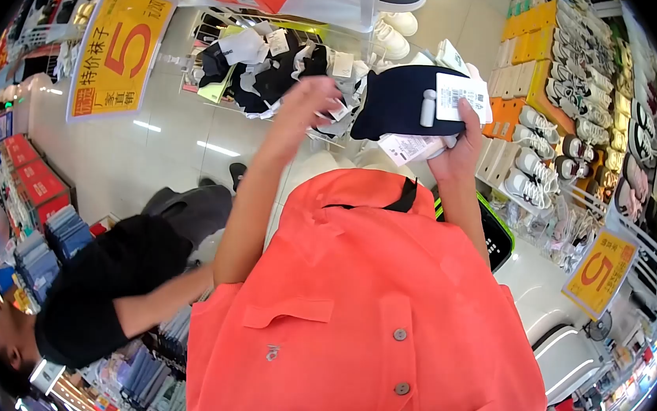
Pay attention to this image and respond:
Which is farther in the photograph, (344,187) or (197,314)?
(344,187)

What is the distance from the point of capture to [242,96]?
2.081 ft

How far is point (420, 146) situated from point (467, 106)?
84mm

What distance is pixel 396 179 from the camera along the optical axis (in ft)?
1.407

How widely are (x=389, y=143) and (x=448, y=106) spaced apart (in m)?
0.090

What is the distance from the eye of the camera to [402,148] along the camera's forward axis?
0.294m

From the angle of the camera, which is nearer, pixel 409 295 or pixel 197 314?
pixel 409 295

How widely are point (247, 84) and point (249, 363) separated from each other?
2.161 feet

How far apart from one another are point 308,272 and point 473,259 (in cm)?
21.0

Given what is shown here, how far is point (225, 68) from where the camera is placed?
55.9cm

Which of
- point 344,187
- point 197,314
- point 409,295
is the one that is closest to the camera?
point 409,295

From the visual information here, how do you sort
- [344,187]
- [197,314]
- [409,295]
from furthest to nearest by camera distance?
1. [344,187]
2. [197,314]
3. [409,295]

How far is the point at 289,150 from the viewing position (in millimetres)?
293

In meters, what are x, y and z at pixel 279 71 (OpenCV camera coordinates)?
(-0.125, -0.353, 0.554)

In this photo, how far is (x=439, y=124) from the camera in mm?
256

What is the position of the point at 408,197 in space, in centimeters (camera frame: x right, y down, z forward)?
(13.8, -1.5, 40.2)

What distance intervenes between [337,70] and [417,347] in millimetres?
658

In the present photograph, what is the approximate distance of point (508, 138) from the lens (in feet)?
2.700

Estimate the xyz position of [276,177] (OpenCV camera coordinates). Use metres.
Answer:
(-0.068, -0.037, 0.310)

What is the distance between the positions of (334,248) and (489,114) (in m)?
0.281

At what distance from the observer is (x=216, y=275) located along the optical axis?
324 mm

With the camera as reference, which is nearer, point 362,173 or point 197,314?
point 197,314

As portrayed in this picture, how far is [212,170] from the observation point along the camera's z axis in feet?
4.893
